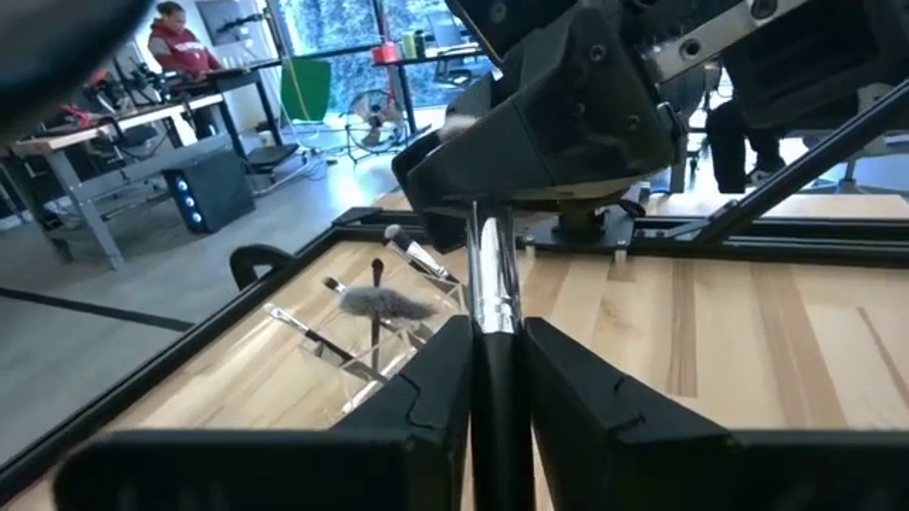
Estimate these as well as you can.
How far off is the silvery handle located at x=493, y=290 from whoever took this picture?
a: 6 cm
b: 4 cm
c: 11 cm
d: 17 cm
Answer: c
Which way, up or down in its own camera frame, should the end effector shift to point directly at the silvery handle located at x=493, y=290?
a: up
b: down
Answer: a
